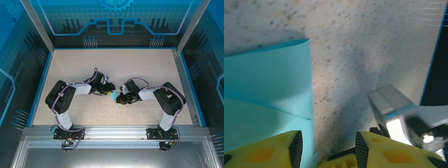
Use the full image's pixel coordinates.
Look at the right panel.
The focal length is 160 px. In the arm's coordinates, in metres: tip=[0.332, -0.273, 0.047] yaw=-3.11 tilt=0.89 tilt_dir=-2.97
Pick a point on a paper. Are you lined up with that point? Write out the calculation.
Paper: at (255, 91)
Going straight down, the gripper lands at: (290, 116)
Error right in the image ≈ -0.021 m
Error up in the image ≈ 0.027 m
Image right, in the arm's axes = (cos(yaw), sin(yaw)) = (cos(-3.11), sin(-3.11)) = (-1.000, -0.032)
Image up, in the arm's axes = (-sin(yaw), cos(yaw)) = (0.032, -1.000)
Move = error right × image right + error up × image up = -0.021 × (-1.000, -0.032) + 0.027 × (0.032, -1.000) = (0.022, -0.026) m
New position = tip + move = (0.332, -0.273) + (0.022, -0.026) = (0.354, -0.299) m
Distance to move = √(0.022² + (-0.026)²) = 0.034 m
Lined up (within 0.02 m)? 0.034 ≥ 0.02, so no
